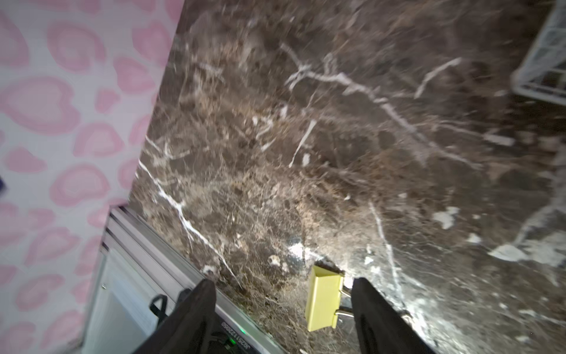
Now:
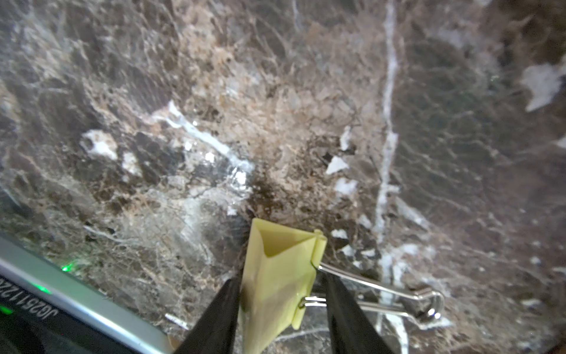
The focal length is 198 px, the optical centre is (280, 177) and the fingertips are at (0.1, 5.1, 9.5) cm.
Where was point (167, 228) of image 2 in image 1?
[299, 296]
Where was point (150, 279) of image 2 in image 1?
[292, 326]
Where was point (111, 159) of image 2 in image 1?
[278, 265]
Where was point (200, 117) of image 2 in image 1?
[310, 246]
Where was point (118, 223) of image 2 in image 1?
[279, 294]
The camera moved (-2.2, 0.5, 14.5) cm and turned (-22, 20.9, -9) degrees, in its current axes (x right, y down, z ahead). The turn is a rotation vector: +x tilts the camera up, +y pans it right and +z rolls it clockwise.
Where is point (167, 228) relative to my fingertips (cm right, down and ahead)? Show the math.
Match in image 1: (299, 296)
Lens distortion: small
Corrected for the turn = (299, 296) rotated by (22, -20.9, 9) degrees = (215, 207)
Disparity in x = 215 - 167 = 48 px
Pixels from centre = 215 - 280 = -65 px
Depth = (focal length × move right - pixels from centre × move ahead) / disparity = (198 × (-2.2) - (-65) × 14.5) / 48 = (-435.6 - (-942.5)) / 48 = 506.9 / 48 = 10.6 cm
Right of the camera ≈ -6.1 cm
Down from the camera ≈ 2.5 cm
Offset = (right, down, depth) - fingertips = (-6.1, 2.5, 10.6) - (0.1, 5.1, 9.5) = (-6.2, -2.6, 1.1) cm
Between the fingers? no
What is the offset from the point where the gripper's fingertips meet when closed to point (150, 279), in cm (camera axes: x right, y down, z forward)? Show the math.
Match in image 1: (292, 326)
Lens distortion: small
Corrected for the turn = (292, 326) rotated by (22, -20.9, 9) degrees = (206, 229)
Disparity in x = 206 - 150 = 56 px
Pixels from centre = 206 - 280 = -74 px
Depth = (focal length × move right - pixels from centre × move ahead) / disparity = (198 × (-2.2) - (-74) × 14.5) / 56 = (-435.6 - (-1073)) / 56 = 637.4 / 56 = 11.4 cm
Right of the camera ≈ -7.5 cm
Down from the camera ≈ 5.4 cm
Offset = (right, down, depth) - fingertips = (-7.5, 5.4, 11.4) - (0.1, 5.1, 9.5) = (-7.6, 0.3, 1.9) cm
Between the fingers? no
